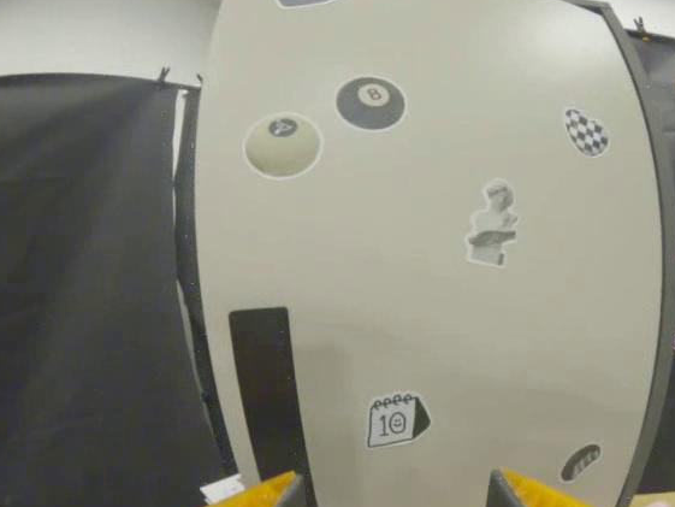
<question>Pixel x=596, y=457 and pixel x=78, y=216: which of them is farther from the lens?</question>
<answer>pixel x=78, y=216</answer>
<question>How far is pixel x=631, y=341 from where the picture was taken? Give it in mm.</question>
<answer>238 millimetres</answer>
<question>Quick one: pixel x=601, y=305 or pixel x=203, y=491, which is farther out from the camera?</question>
<answer>pixel x=203, y=491</answer>
<question>Report the depth value at pixel x=665, y=357. Give it in mm.</question>
<answer>238 millimetres</answer>
<question>Are the camera and pixel x=587, y=493 separated by more than 100 millimetres? (yes/no)</question>
<answer>yes</answer>
